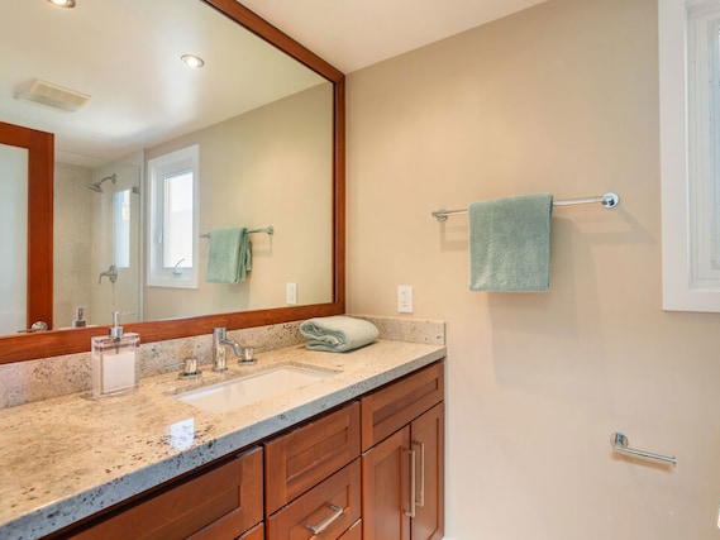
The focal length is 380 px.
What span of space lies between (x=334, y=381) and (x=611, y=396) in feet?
3.06

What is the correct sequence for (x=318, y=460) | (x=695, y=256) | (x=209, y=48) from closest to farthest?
(x=318, y=460) < (x=695, y=256) < (x=209, y=48)

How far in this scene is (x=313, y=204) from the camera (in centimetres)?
183

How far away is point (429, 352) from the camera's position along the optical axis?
1476mm

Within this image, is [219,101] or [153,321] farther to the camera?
[219,101]

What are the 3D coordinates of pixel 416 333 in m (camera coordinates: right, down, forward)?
(0.25, 0.28, 1.65)

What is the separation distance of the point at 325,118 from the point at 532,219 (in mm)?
1125

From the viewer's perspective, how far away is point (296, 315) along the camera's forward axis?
1677 millimetres

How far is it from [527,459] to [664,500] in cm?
41

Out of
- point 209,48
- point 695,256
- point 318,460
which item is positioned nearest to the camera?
point 318,460

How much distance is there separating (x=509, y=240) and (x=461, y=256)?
0.26 metres

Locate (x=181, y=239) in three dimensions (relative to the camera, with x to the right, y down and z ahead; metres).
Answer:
(-0.62, -0.11, 1.35)

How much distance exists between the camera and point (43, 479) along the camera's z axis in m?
0.60

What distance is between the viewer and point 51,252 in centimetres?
103

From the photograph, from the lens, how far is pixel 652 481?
3.84 feet

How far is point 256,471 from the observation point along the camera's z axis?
811 mm

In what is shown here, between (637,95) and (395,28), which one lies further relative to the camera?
(395,28)

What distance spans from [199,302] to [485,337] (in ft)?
3.55

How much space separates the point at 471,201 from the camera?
1.51 m

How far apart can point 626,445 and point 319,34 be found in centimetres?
193

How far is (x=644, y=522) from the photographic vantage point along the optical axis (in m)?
1.18

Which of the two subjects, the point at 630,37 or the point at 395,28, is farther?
the point at 395,28

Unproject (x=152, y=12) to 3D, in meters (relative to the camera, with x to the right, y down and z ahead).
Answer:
(-0.65, -0.82, 1.22)
